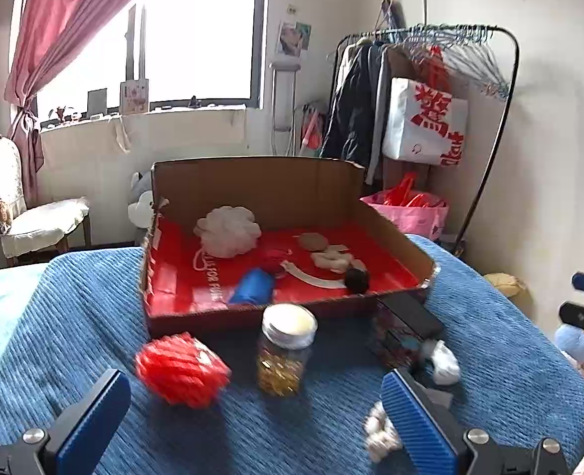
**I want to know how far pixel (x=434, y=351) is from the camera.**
28.3 centimeters.

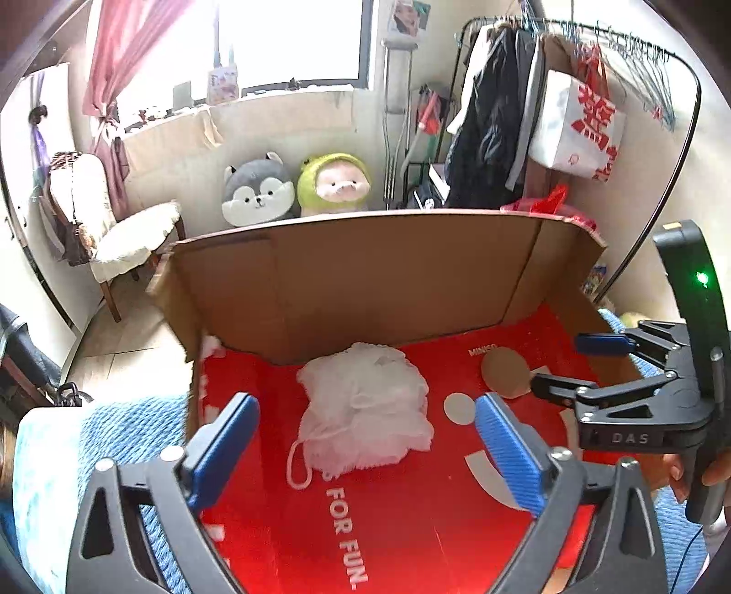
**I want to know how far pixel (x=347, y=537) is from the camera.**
15.1 centimeters.

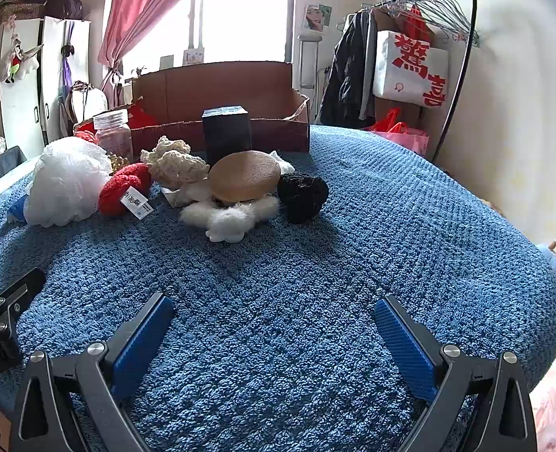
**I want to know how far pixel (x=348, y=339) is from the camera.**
9.3 centimeters.

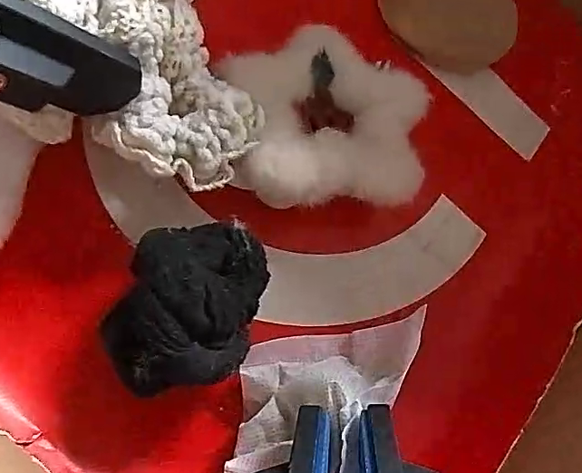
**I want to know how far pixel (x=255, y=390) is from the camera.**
13.7 centimeters.

